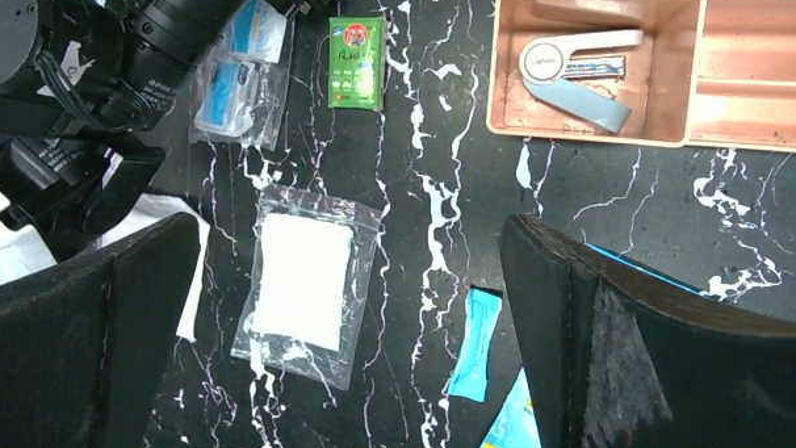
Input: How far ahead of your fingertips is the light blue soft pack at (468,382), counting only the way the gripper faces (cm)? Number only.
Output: 2.1
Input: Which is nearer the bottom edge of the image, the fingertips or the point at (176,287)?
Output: the point at (176,287)
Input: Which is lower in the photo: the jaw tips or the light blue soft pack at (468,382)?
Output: the light blue soft pack at (468,382)
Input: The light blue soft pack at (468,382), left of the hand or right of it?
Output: right
